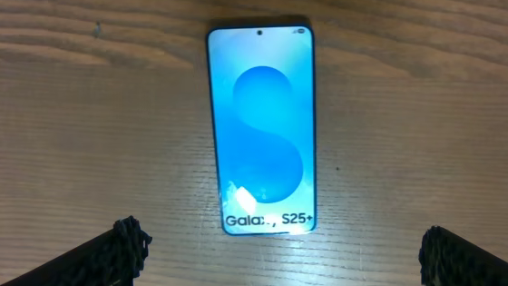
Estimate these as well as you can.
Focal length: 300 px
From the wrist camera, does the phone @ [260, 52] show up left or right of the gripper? Left.
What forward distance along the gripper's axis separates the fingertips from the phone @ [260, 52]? 13.9 cm.
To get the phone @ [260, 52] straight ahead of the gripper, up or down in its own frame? Up.
